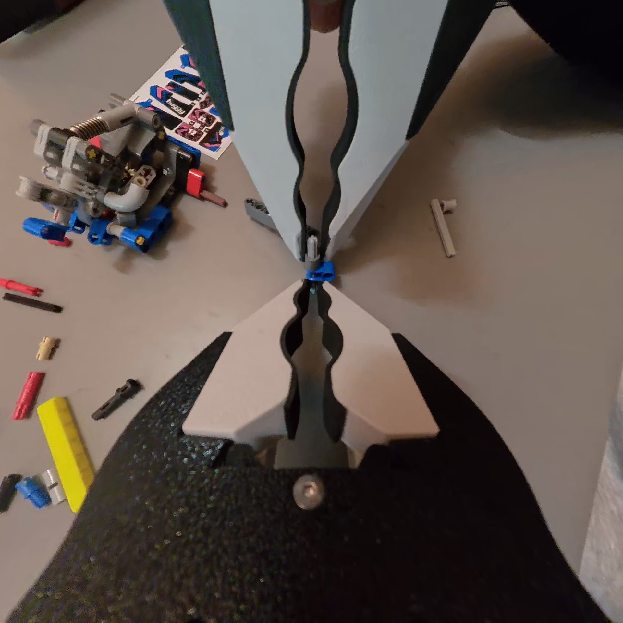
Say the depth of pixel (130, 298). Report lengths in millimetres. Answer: 152 millimetres
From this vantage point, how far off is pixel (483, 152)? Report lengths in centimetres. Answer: 18.1 centimetres
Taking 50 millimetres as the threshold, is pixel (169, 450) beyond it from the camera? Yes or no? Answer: yes
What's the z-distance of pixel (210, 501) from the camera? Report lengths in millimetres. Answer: 48 millimetres
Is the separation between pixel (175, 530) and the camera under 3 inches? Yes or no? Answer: yes
